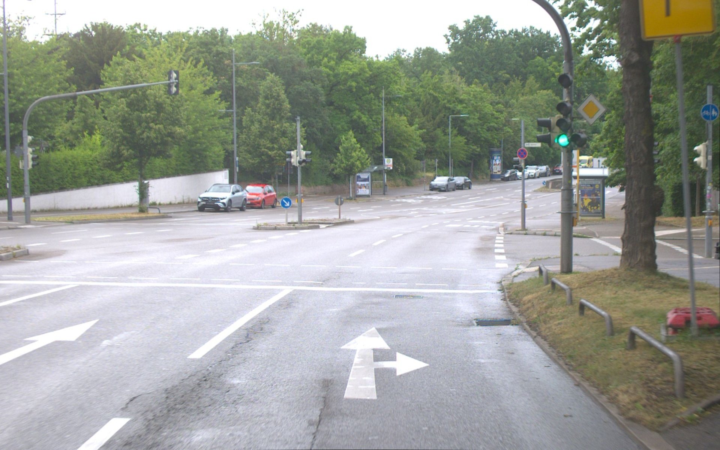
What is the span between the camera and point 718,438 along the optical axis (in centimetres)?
803

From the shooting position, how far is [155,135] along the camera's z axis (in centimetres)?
6509

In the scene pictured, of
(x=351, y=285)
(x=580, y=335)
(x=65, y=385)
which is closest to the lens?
(x=65, y=385)

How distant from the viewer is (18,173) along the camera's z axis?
63584 millimetres

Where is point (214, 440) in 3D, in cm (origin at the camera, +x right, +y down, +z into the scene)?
(-90, 137, 804)

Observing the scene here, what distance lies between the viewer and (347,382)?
34.8 ft

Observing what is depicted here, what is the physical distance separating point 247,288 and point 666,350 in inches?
413

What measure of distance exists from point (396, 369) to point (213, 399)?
2105mm

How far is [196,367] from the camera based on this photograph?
11049 millimetres

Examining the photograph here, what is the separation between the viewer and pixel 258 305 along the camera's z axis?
1741 centimetres

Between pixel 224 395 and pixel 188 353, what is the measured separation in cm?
215

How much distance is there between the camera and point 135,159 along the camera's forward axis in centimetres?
6552

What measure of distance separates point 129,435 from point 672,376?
13.8 feet

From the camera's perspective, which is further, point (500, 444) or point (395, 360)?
point (395, 360)

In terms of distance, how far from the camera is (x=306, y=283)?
21.3 meters

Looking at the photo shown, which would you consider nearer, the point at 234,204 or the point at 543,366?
the point at 543,366

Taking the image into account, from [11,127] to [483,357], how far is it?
184 feet

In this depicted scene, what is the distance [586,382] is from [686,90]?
130ft

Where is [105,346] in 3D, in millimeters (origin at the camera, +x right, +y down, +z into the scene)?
(-2441, 1212, 12453)

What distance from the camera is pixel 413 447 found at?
790 cm

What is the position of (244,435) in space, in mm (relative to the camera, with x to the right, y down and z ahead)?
(-728, 1376, 8293)

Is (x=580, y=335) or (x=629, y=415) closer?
(x=629, y=415)

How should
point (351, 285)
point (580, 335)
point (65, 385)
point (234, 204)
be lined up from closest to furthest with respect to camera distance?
point (65, 385), point (580, 335), point (351, 285), point (234, 204)
